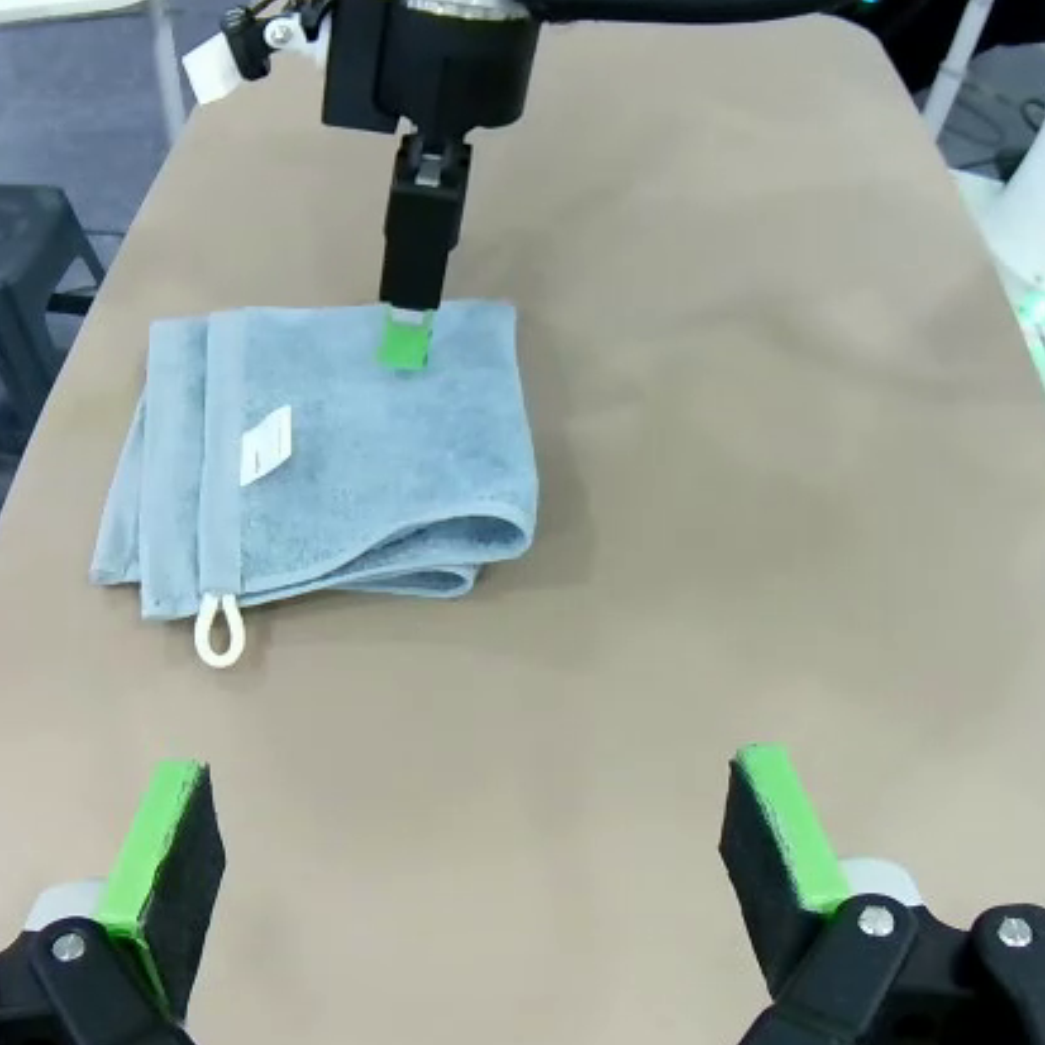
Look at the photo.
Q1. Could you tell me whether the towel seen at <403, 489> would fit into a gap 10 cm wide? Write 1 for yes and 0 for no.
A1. 0

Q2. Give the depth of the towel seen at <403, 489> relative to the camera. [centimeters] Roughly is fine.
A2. 43 cm

